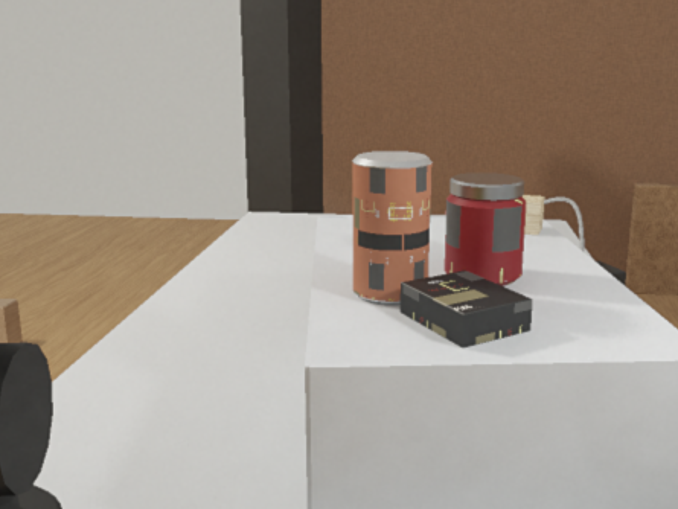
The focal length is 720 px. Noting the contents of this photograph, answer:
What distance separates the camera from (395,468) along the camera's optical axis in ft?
1.693

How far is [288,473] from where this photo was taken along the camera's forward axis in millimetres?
679

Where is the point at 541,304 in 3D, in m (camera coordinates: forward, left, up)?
(0.608, -0.172, -0.042)

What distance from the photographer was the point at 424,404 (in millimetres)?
502

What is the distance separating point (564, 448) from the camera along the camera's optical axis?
51.3cm

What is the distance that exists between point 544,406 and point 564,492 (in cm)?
7.2

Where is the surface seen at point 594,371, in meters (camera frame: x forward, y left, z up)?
(0.497, -0.178, -0.081)

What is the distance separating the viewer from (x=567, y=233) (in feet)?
4.949

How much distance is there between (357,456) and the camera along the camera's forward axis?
513 mm

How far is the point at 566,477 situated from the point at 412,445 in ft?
0.380

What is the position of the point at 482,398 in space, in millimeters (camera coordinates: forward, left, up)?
(501, -100, -100)

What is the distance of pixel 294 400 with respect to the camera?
0.816 m

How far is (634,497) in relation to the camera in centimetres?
52.5

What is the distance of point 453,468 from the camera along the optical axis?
0.517 meters
